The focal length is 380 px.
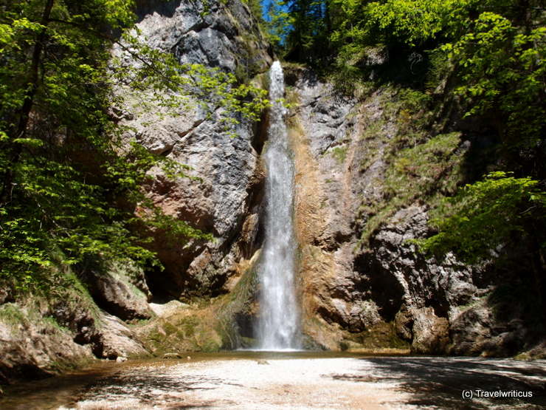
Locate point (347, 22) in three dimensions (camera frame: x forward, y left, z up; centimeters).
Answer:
(2266, -450, 1096)

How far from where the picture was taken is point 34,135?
941cm

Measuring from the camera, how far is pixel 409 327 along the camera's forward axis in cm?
1250

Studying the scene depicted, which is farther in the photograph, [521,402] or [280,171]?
[280,171]

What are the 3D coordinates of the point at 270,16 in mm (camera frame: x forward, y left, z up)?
(27703, 190, 13838)

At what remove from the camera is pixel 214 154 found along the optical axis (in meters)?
15.1

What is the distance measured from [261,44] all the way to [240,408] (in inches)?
776

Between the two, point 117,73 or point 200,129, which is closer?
point 117,73

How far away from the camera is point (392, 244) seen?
1367cm

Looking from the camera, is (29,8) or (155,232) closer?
(29,8)

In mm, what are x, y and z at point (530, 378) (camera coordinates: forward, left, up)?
(5848, -3992, -2692)

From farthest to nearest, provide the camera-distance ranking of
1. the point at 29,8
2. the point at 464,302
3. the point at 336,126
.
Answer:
1. the point at 336,126
2. the point at 464,302
3. the point at 29,8

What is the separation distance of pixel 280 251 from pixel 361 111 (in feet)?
28.0

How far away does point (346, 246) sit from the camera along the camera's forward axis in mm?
15375

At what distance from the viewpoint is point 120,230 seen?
17.1ft

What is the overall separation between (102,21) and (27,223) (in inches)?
166

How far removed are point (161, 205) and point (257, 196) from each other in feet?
15.4

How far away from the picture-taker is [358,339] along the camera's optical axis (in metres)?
13.3

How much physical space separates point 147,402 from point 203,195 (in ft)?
33.8

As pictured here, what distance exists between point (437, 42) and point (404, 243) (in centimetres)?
1217

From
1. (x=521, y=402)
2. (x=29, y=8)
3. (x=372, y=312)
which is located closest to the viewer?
(x=521, y=402)

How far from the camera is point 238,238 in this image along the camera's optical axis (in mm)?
15750

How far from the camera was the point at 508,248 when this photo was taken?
36.7 feet
